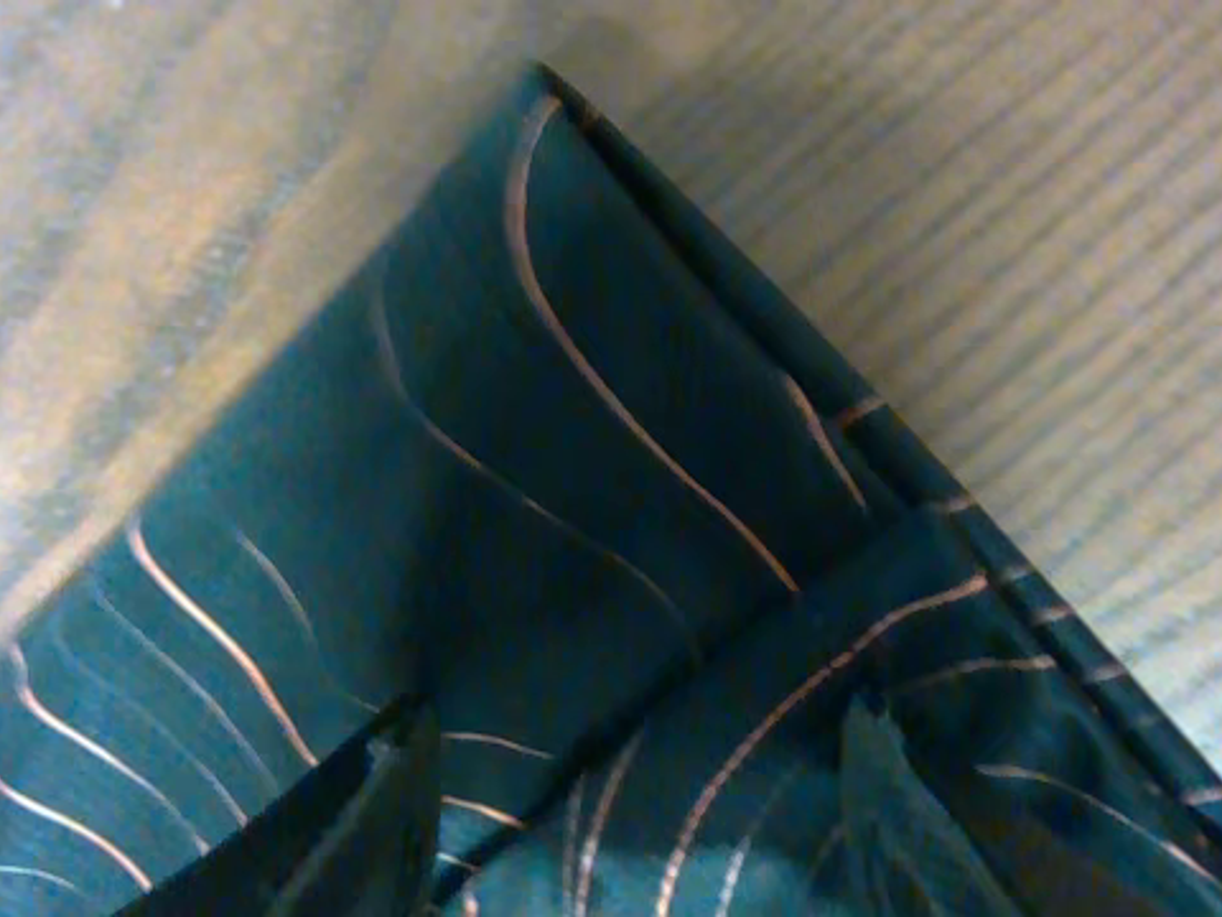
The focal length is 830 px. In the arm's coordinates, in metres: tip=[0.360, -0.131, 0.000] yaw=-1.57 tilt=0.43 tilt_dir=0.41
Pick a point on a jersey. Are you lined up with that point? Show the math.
Jersey: pixel (594, 561)
Going straight down, the gripper lands at: (648, 730)
Error right in the image ≈ -0.006 m
Error up in the image ≈ 0.021 m
Image right, in the arm's axes = (cos(yaw), sin(yaw)) = (cos(-1.57), sin(-1.57)) = (0.001, -1.000)
Image up, in the arm's axes = (-sin(yaw), cos(yaw)) = (1.000, 0.001)
Move = error right · image right + error up · image up = -0.006 · (0.001, -1.000) + 0.021 · (1.000, 0.001) = (0.021, 0.006) m
Goal = tip + move = (0.360, -0.131) + (0.021, 0.006) = (0.381, -0.125) m
Distance to move = √(0.021² + 0.006²) = 0.022 m
Lined up (within 0.02 m)? 0.022 ≥ 0.02, so no
